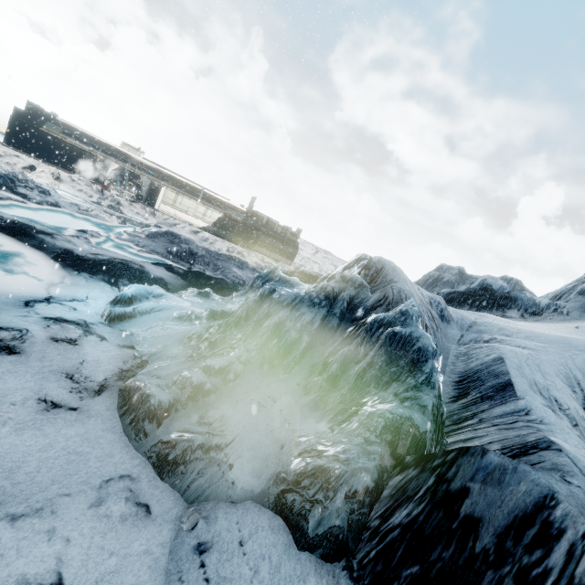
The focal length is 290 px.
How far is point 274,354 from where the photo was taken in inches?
253

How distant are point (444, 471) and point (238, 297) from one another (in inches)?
358

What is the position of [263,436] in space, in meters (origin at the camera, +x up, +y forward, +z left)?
(-2.54, 5.16, 0.51)

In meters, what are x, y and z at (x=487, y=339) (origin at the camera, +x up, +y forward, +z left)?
(-1.44, 8.96, -5.98)

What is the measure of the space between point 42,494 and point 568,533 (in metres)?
6.12

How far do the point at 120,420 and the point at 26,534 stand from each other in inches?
86.1

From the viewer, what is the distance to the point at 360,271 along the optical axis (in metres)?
8.73

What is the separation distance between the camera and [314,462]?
14.6ft

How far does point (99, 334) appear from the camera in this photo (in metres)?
7.57

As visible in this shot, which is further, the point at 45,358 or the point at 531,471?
the point at 45,358

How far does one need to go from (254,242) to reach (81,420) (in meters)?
34.6

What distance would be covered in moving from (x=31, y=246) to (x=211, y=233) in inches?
1011

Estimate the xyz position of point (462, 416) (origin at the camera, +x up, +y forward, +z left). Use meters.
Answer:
(-2.42, 5.72, -3.32)

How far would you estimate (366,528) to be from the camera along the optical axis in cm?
410

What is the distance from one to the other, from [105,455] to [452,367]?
7.85 m

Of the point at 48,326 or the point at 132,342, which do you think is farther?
the point at 132,342

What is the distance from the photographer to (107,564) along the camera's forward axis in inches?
138

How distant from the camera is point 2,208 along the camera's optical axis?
15.0 metres

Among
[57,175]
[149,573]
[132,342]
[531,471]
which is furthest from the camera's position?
[57,175]

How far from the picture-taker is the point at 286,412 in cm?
559

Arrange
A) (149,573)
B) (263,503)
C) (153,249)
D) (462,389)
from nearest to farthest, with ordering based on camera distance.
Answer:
(149,573)
(263,503)
(462,389)
(153,249)

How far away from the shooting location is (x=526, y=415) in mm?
5020

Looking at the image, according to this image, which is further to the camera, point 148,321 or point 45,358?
point 148,321
